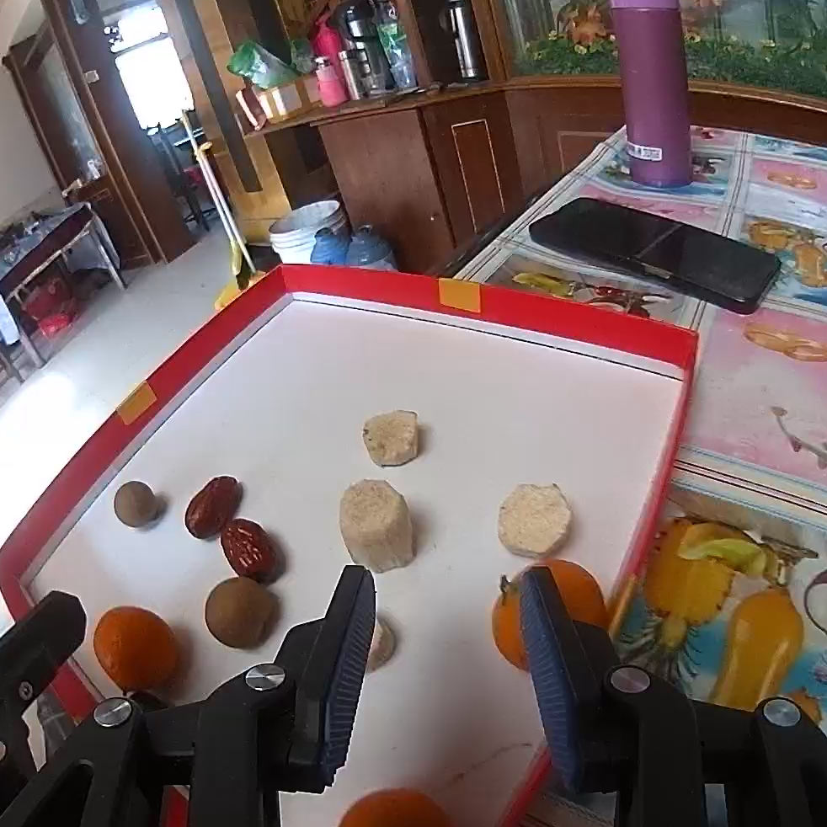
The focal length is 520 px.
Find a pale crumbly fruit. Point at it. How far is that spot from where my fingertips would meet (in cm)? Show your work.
Where the fingertips would meet: pixel (445, 589), depth ≈ 12.9 cm
Pale crumbly fruit: pixel (536, 514), depth ≈ 17.5 cm
Forward = object depth − fingertip depth = 17.5 − 12.9 = 4.6 cm
Right of the fingertips ≈ 3.2 cm
Down from the fingertips ≈ -1.4 cm
Straight-line distance = √(forward² + right² + down²) = √(4.6² + 3.2² + (-1.4)²) = 5.8 cm
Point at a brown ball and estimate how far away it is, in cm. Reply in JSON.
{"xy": [241, 608], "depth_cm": 16.5}
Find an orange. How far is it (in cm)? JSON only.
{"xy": [133, 642], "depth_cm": 14.9}
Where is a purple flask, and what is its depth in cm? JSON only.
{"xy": [657, 160], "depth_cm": 38.7}
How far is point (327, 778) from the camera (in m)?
0.065
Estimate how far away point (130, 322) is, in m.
2.518
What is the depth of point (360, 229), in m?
1.497
